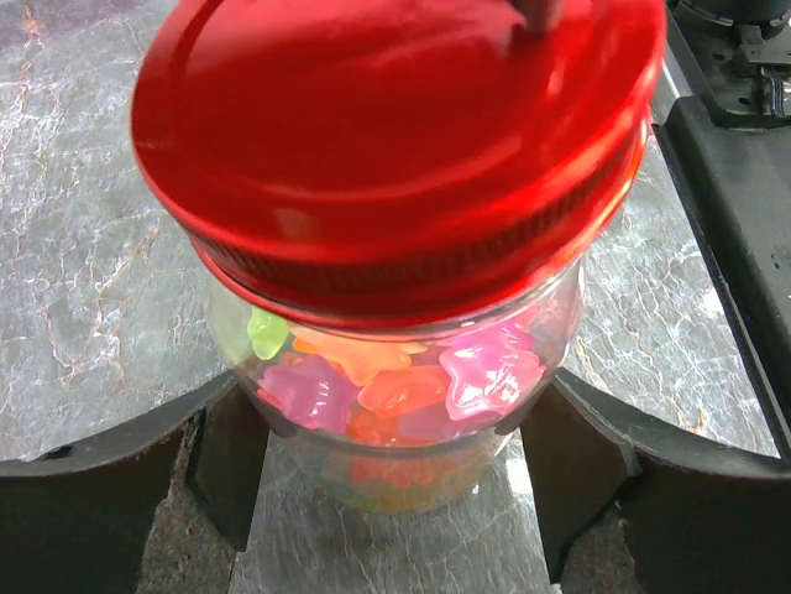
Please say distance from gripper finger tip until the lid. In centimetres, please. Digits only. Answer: 10.6
